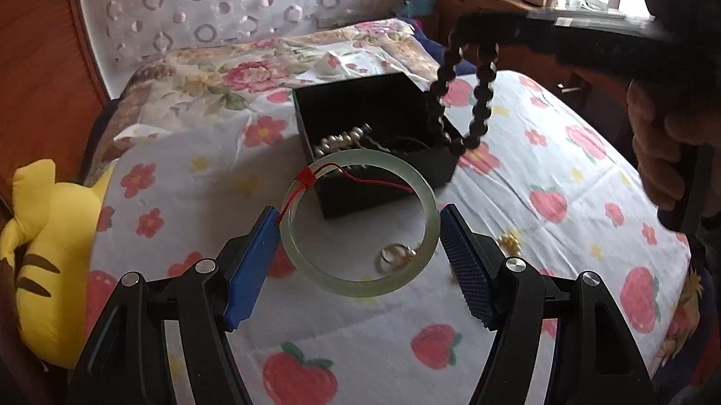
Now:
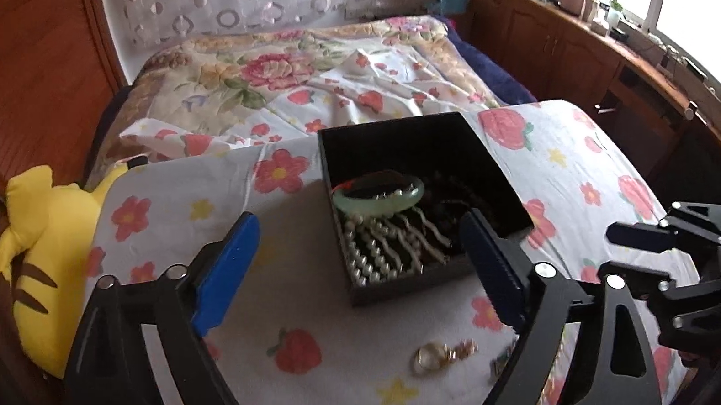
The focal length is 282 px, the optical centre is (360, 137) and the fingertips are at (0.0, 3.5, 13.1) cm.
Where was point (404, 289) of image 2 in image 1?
[368, 203]
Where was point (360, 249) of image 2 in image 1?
[331, 176]
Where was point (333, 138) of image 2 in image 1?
[305, 94]
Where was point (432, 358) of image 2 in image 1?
[395, 257]
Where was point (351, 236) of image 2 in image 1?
[323, 168]
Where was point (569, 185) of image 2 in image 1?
[513, 130]
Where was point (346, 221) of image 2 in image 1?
[319, 158]
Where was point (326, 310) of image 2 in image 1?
[303, 224]
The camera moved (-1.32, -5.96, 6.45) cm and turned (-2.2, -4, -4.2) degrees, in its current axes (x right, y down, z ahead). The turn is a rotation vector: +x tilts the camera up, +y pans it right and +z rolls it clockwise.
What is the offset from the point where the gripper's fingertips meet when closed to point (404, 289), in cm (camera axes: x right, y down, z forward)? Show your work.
Same point in image 1: (368, 203)
Lens distortion: too large to triangulate
Depth ≈ 15.6 cm
Right of the camera ≈ 2.7 cm
Down from the camera ≈ 9.5 cm
From the fingertips = (right, down, depth) - fingertips = (2.7, 9.5, 15.6) - (0.0, 3.5, 13.1) = (2.7, 6.0, 2.5) cm
Between the fingers? no
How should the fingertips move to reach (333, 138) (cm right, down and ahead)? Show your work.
Same point in image 1: (305, 94)
Lens distortion: small
Corrected for the turn = (305, 94) rotated by (2.2, 4, 4.2) degrees = (329, 80)
Parallax in y = 80 - 138 = -58 px
Pixels from centre = 80 - 137 = -57 px
Depth = (focal length * move down - pixels from centre * move ahead) / parallax = (282 * (-5.96) - (-57) * 6.45) / (-58) = (-1680.72 - (-367.65)) / (-58) = -1313.07 / (-58) = 22.6 cm
Right of the camera = (x - centre x) * depth / focal length = (333 - 360) * 22.6 / 282 = -2.2 cm
Down from the camera = (y - centre y) * depth / focal length = (138 - 137) * 22.6 / 282 = 0.1 cm
From the fingertips = (right, down, depth) - fingertips = (-2.2, 0.1, 22.6) - (0.0, 3.5, 13.1) = (-2.2, -3.4, 9.5) cm
Between the fingers? no
